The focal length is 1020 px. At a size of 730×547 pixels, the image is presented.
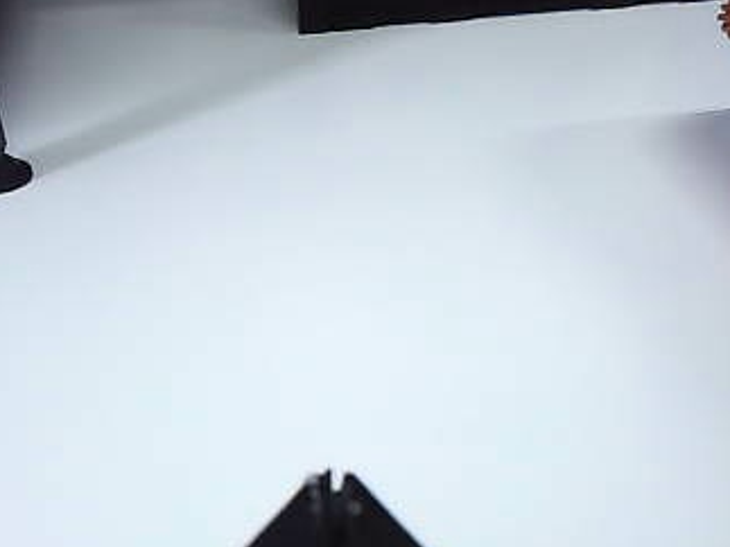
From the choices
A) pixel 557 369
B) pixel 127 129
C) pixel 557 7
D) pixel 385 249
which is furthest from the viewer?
pixel 557 7

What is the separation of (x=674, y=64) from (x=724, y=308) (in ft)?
0.684

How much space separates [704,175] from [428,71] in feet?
0.499

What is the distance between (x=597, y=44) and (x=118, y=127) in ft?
0.815

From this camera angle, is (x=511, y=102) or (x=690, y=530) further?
(x=511, y=102)

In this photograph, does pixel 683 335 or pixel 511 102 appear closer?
pixel 683 335

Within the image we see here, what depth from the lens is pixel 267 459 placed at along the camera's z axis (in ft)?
0.931

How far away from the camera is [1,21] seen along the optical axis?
578 millimetres

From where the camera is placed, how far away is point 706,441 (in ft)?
0.949

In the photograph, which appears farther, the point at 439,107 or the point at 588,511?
the point at 439,107

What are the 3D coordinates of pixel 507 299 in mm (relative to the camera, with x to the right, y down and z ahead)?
(48, 9, 348)

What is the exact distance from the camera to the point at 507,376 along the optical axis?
1.027 feet

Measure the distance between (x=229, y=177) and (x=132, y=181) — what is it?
0.040 meters

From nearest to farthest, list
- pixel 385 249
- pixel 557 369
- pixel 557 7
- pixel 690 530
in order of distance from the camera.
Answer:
1. pixel 690 530
2. pixel 557 369
3. pixel 385 249
4. pixel 557 7

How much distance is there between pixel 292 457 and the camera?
0.285 meters

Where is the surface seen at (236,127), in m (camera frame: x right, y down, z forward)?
(-0.058, -0.066, 0.461)

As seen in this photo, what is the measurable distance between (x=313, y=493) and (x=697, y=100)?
15.83 inches

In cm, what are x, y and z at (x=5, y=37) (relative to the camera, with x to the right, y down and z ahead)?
(-19.5, -12.8, 55.7)

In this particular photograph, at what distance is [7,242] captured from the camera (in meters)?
0.380

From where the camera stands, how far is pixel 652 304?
34.4 centimetres

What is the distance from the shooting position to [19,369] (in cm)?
31.8

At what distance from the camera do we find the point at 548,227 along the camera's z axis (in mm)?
386

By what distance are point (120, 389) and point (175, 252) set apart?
79mm
